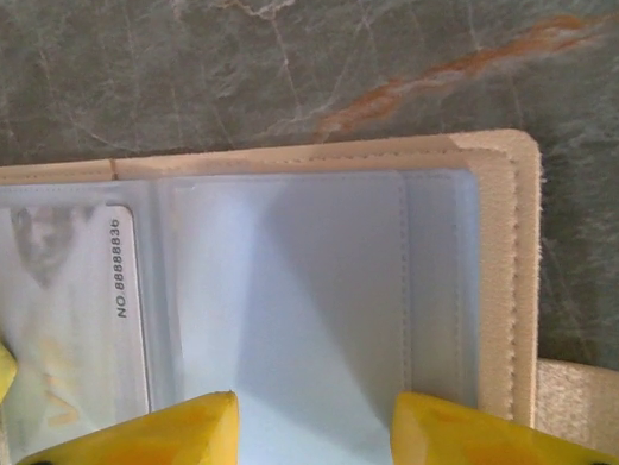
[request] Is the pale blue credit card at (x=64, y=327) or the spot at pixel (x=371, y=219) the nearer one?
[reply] the spot at pixel (x=371, y=219)
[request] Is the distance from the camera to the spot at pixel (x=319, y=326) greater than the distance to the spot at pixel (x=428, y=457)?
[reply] yes
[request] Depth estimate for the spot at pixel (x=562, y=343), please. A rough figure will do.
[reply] about 0.08m
